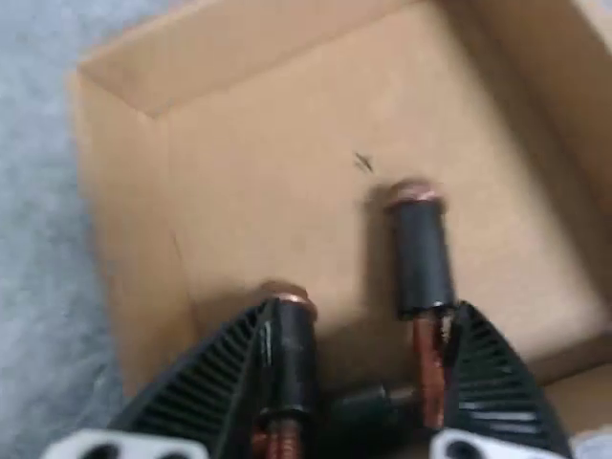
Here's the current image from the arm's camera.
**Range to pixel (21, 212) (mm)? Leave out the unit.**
190

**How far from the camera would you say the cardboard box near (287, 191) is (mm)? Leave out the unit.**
169

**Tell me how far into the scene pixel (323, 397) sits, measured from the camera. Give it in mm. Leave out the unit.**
140

